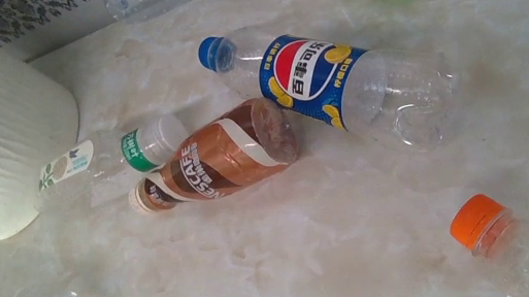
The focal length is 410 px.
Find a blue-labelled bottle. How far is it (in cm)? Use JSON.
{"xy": [390, 97], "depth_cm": 25.6}
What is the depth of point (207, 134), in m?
0.303
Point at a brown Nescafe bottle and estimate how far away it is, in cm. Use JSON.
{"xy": [245, 146], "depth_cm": 28.2}
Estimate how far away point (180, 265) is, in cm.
35.2
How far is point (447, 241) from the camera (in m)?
0.257
